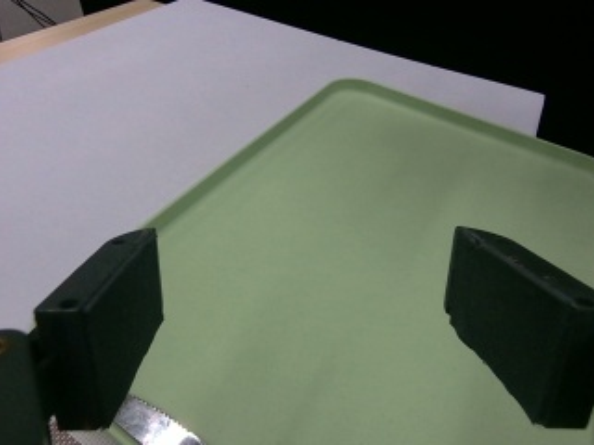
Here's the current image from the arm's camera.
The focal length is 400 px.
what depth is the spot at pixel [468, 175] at 351 mm.
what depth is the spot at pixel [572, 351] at 67 mm.
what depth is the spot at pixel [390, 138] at 380 mm.
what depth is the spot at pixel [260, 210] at 293 mm.
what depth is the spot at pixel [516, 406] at 213 mm.
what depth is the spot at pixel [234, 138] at 359 mm.
